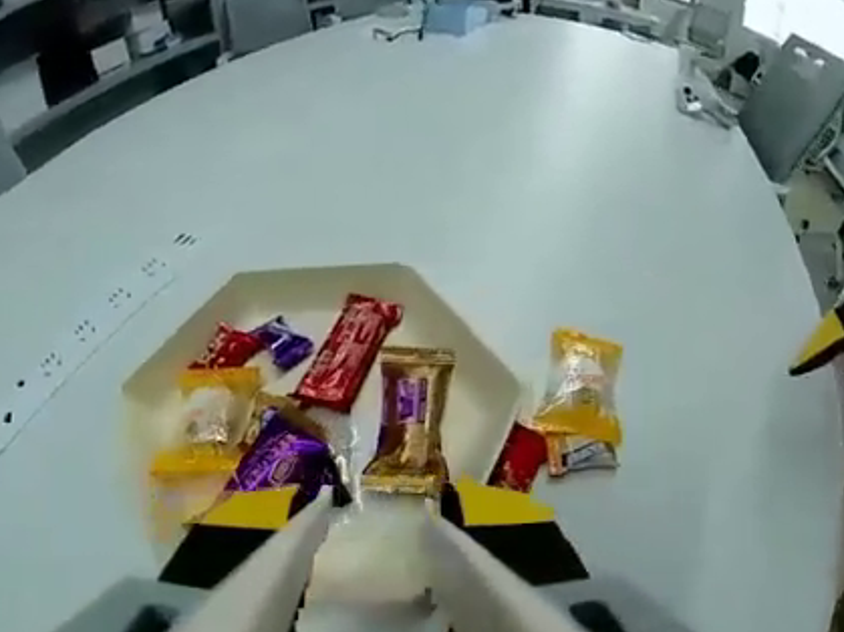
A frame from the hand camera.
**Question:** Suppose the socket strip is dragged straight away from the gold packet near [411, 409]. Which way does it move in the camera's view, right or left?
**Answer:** left

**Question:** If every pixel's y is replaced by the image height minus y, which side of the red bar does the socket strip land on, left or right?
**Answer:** left

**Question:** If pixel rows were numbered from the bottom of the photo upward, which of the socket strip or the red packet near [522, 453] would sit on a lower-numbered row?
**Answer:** the red packet

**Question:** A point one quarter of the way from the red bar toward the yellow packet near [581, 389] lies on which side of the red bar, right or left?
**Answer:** right

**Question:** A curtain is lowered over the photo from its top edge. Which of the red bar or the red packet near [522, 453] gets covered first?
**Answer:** the red bar

